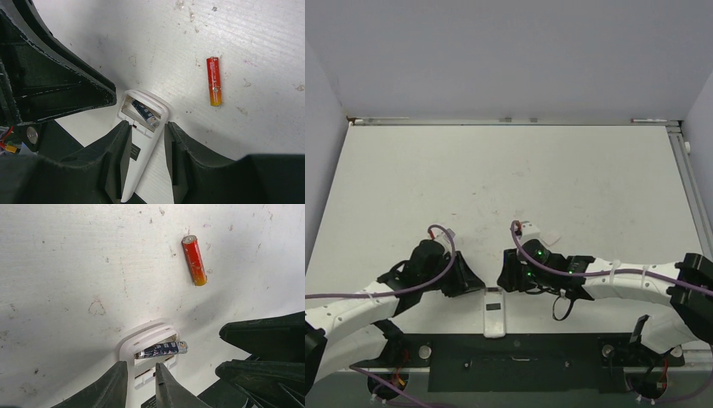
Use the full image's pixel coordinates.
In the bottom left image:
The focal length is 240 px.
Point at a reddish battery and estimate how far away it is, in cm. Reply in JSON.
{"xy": [194, 259], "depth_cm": 18.2}
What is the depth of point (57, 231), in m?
0.111
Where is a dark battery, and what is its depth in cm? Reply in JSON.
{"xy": [161, 349], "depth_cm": 17.5}
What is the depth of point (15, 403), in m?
0.127
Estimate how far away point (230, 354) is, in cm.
33.4
